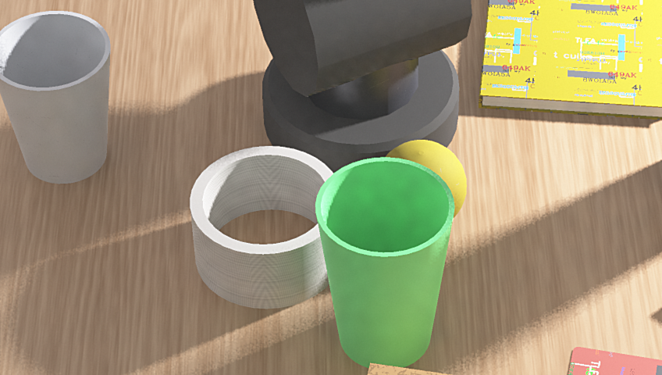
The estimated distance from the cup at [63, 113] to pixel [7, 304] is 12.2 centimetres.
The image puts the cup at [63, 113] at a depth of 119.9 centimetres.
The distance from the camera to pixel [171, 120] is 129.2 centimetres.
